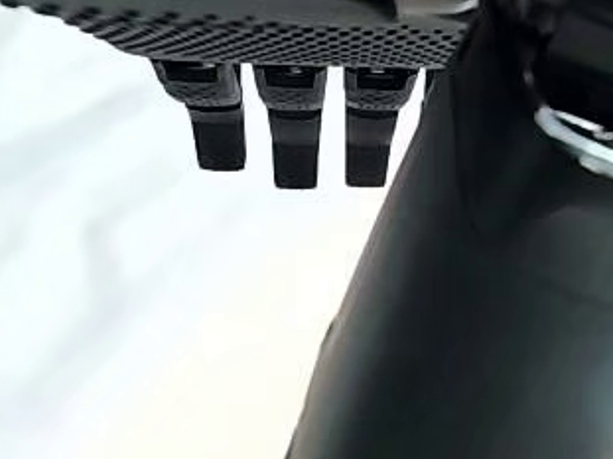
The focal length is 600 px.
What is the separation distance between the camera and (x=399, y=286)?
0.275 ft

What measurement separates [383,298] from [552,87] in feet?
0.123

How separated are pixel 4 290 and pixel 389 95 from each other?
20.0cm

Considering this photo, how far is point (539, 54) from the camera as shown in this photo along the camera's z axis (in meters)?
0.068

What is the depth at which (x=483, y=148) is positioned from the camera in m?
0.071

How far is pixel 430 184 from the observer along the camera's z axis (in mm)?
78

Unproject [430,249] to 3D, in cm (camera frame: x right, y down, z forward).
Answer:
(1.7, 0.3, 7.9)

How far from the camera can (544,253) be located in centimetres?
6.9

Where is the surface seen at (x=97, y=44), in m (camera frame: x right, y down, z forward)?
(-0.118, -0.106, 0.345)

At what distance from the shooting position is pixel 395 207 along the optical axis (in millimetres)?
87

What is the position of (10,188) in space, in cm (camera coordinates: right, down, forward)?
(-13.6, -2.0, 29.1)

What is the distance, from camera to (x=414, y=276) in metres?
0.082

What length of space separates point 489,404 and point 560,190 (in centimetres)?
3.1

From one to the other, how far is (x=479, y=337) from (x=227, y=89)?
9.8cm

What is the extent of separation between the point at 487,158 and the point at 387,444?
0.150ft

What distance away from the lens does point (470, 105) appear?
73mm

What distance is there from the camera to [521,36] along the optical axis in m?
0.068

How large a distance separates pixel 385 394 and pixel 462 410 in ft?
0.038
